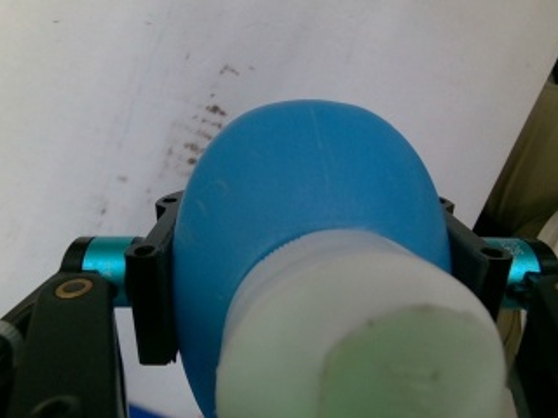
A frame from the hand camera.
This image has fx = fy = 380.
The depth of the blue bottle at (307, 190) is 8.2 centimetres.
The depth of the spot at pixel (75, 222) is 30.7 centimetres.
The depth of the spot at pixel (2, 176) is 29.9 centimetres.
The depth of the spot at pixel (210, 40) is 29.4 centimetres.
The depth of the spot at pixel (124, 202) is 30.8 centimetres.
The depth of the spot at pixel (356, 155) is 8.8 centimetres.
